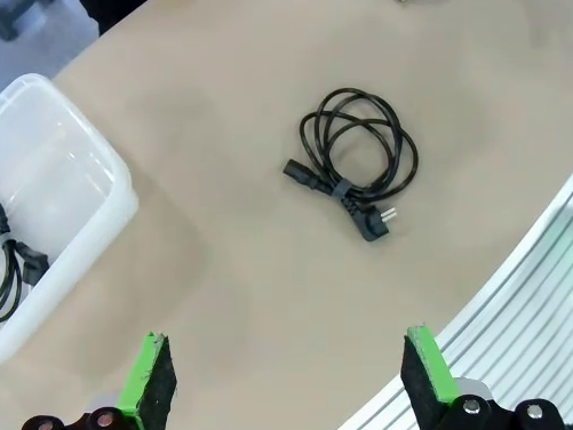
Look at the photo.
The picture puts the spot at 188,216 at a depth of forty-eight centimetres.
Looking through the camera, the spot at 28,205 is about forty-six centimetres away.
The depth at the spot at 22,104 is forty centimetres.
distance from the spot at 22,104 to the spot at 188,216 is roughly twenty-four centimetres
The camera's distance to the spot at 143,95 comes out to fifty centimetres.
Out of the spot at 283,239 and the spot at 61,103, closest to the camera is the spot at 61,103.
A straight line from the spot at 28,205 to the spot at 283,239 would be thirty-three centimetres long.
